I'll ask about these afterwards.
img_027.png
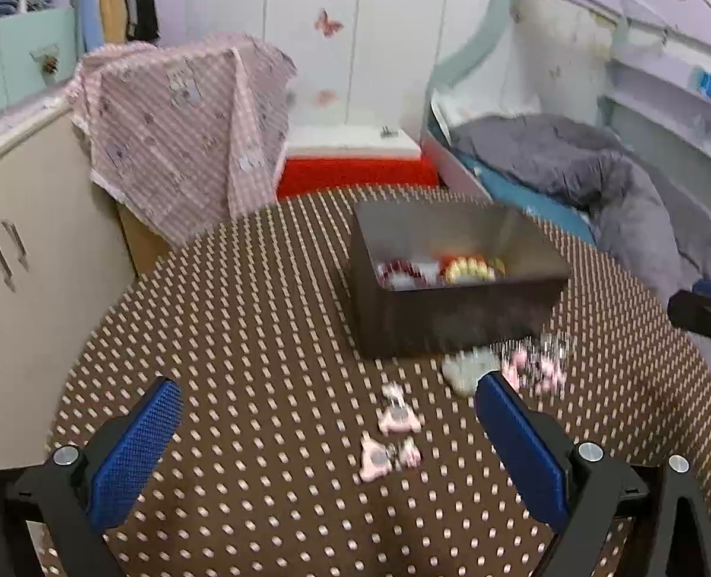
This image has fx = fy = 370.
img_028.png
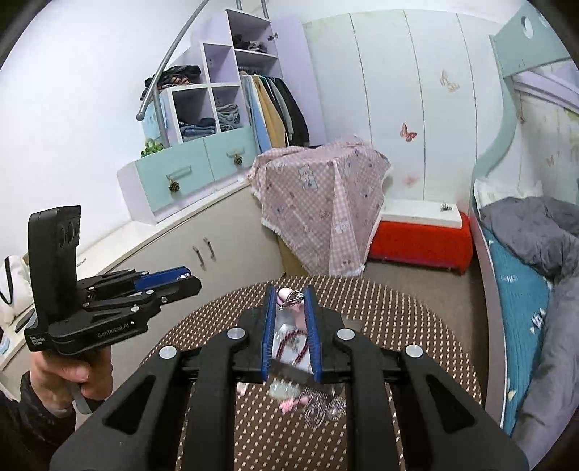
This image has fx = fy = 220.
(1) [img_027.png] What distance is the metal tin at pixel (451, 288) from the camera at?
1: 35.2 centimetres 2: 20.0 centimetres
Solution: 2
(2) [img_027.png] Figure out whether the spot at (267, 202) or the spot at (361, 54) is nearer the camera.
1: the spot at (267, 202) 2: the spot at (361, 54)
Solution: 1
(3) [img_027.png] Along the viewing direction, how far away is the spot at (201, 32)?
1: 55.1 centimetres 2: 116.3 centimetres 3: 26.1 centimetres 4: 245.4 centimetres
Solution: 2
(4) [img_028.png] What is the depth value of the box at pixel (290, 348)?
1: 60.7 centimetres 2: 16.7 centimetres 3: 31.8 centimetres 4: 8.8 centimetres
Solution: 3
